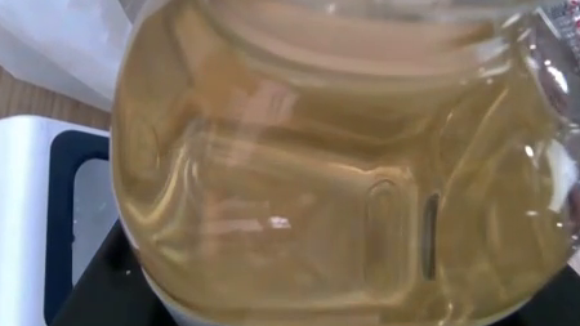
Question: is the shopping bag @ (25, 8) more distant from the lens than the surface at (88, 117)
(yes/no)
Answer: No

Question: is the surface at (43, 193) more distant from the lens than the surface at (89, 88)
(yes/no)
Answer: No

Question: is the scanner @ (3, 240) more distant from the lens than the surface at (21, 71)
(yes/no)
Answer: No

Question: Guess how far the surface at (19, 70) is from the lens.
Answer: 207 mm

